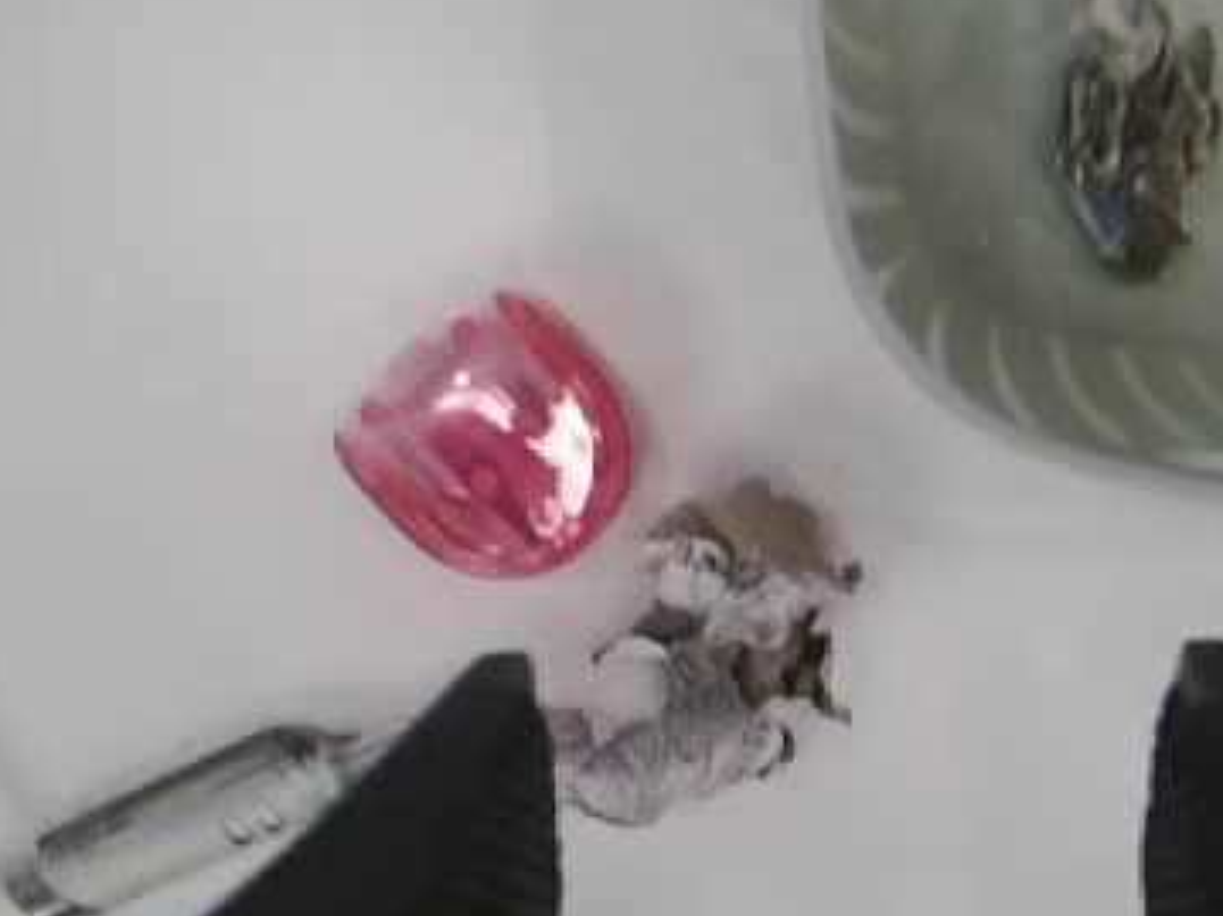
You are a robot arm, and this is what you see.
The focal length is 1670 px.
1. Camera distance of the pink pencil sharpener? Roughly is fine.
25 centimeters
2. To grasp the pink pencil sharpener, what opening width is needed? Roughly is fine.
4 centimeters
